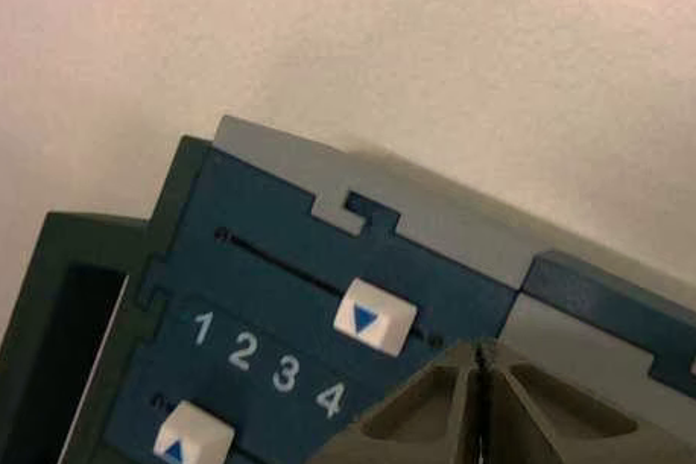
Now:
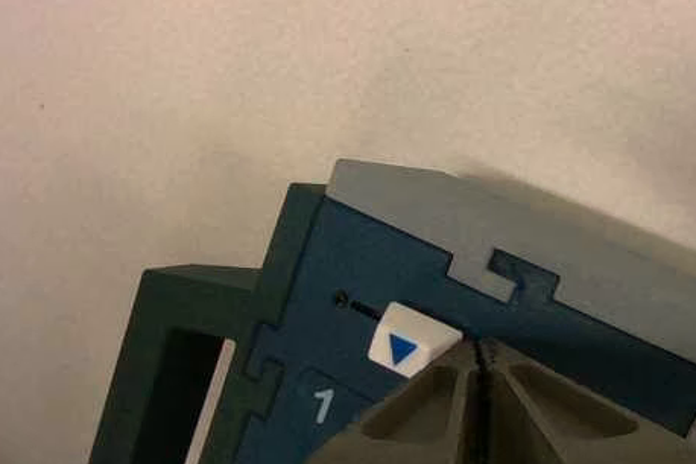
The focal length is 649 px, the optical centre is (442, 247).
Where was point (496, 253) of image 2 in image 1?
[351, 194]
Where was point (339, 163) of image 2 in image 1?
[224, 119]
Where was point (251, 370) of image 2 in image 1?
[141, 299]
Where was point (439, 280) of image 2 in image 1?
[304, 217]
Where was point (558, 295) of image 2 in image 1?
[398, 229]
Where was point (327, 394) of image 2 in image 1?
[206, 318]
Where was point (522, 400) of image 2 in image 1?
on the gripper
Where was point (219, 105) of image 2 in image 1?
[132, 83]
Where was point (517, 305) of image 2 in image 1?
[365, 238]
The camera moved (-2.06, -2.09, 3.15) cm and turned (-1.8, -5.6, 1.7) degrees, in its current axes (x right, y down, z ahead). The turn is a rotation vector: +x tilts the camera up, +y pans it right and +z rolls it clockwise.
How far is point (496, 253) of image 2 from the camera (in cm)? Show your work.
Same point in image 1: (351, 194)
Lens distortion: small
With the camera's turn undone = (351, 194) rotated by (1.8, 5.6, -1.7) degrees = (413, 176)
Parallax in x = 413 - 496 = -83 px
Pixels from centre = 413 - 442 = -29 px
Depth = (focal length * move right - pixels from centre * move ahead) / parallax = (649 * (-2.06) - (-29) * 3.15) / (-83) = (-1336.94 - (-91.35)) / (-83) = -1245.59 / (-83) = 15.0 cm
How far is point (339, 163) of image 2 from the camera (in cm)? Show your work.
Same point in image 1: (224, 119)
Lens distortion: small
With the camera's turn undone = (224, 119) rotated by (1.8, 5.6, -1.7) degrees = (288, 107)
Parallax in y = 107 - 163 = -56 px
Pixels from centre = 107 - 247 = -140 px
Depth = (focal length * move down - pixels from centre * move ahead) / parallax = (649 * (-2.09) - (-140) * 3.15) / (-56) = (-1356.41 - (-441)) / (-56) = -915.41 / (-56) = 16.3 cm
